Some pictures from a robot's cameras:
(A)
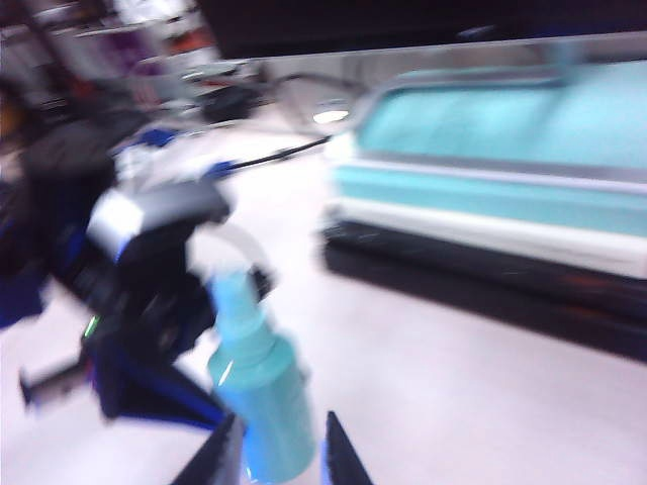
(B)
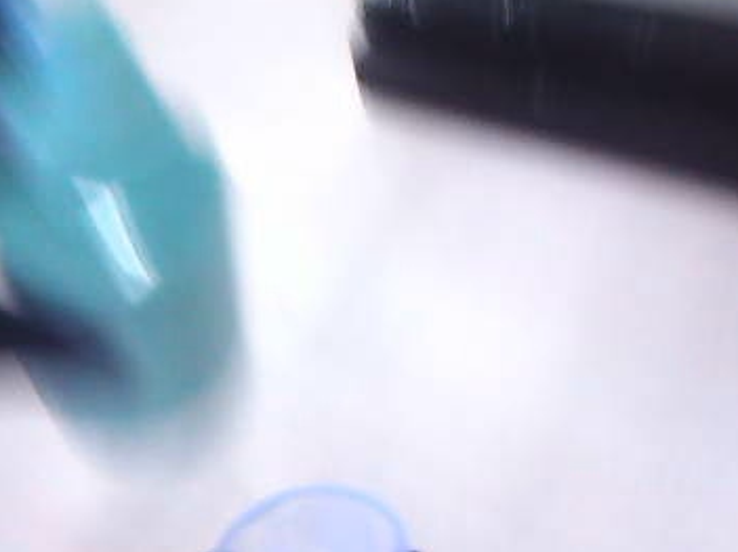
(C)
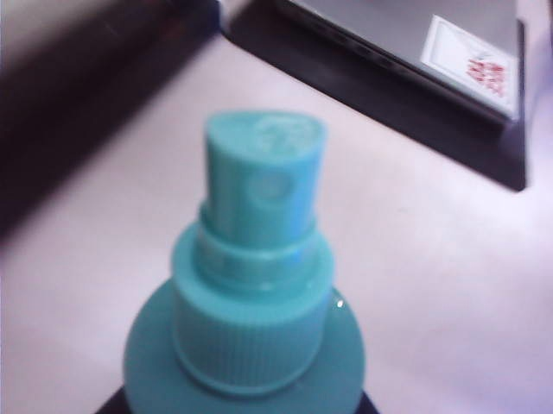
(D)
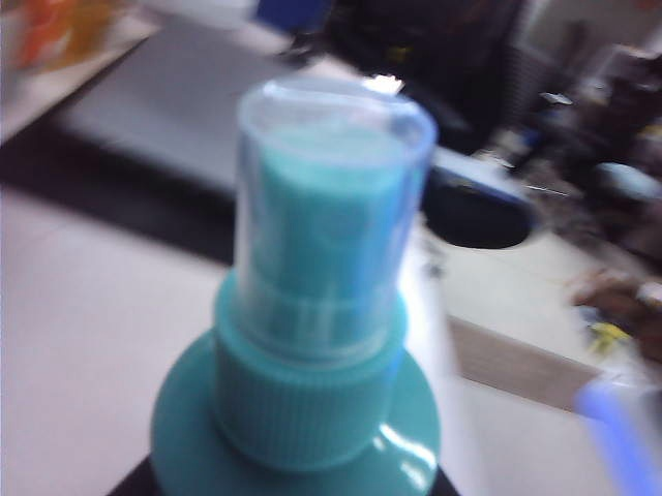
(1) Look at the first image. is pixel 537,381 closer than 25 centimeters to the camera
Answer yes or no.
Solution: No.
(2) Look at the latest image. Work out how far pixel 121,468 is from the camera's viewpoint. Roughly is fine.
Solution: Pixel 121,468 appears at a camera distance of 19 centimeters.
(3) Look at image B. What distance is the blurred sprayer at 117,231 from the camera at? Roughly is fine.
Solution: The depth of the blurred sprayer at 117,231 is 17 centimeters.
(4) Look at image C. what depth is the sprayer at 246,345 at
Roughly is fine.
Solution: The range from the camera to the sprayer at 246,345 is 7 centimeters.
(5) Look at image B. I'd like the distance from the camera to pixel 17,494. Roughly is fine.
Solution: The image puts pixel 17,494 at a depth of 29 centimeters.
